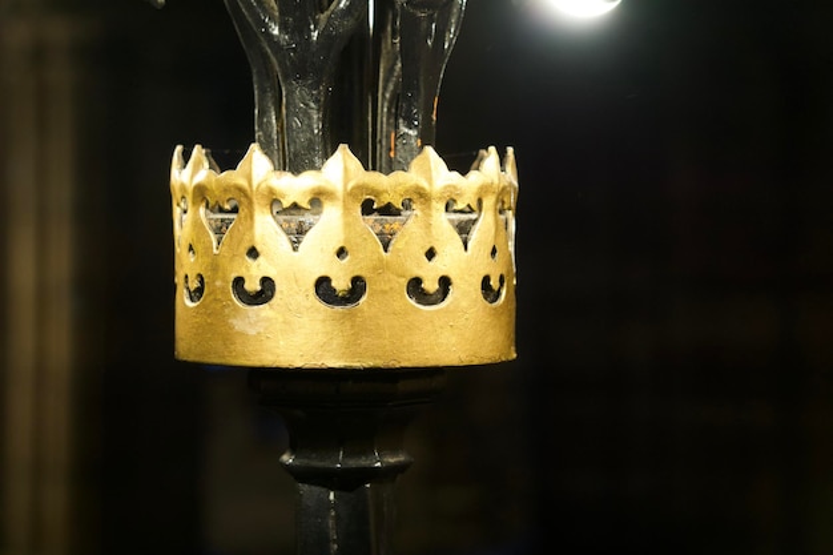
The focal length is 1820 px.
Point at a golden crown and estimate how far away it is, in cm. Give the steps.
Position in the image: (343, 262)
Edges: (176, 262), (514, 265)
Size in the image = √((514 - 176)² + (265 - 262)²) = 338 px
Physical size ≈ 25.0 cm
Distance from the camera = focal length × physical size / size in the image = 1820 × 25.0 / 338 = 134.6 cm
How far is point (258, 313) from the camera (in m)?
1.332
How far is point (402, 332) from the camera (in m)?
1.329
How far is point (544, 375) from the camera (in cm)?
167.9
